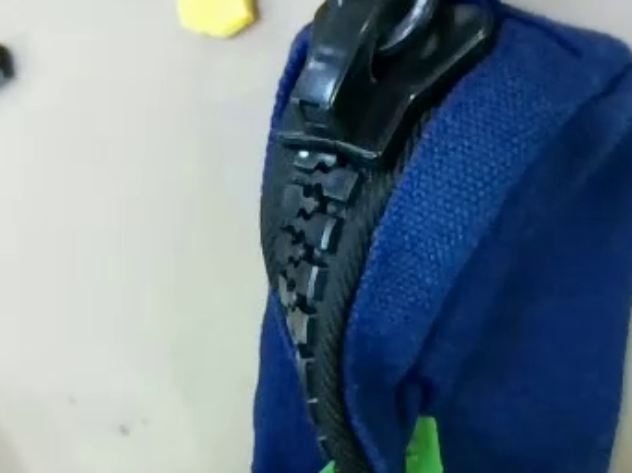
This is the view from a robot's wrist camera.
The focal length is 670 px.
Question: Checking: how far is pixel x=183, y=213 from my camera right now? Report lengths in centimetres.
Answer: 21.1 cm

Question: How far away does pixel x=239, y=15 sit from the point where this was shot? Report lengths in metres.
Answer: 0.194 m

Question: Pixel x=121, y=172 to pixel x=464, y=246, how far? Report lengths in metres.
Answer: 0.143 m

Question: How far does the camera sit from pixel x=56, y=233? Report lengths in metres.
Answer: 0.232 m

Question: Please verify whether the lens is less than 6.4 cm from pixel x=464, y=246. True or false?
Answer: false

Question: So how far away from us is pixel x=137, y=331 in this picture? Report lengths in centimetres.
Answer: 22.3 cm

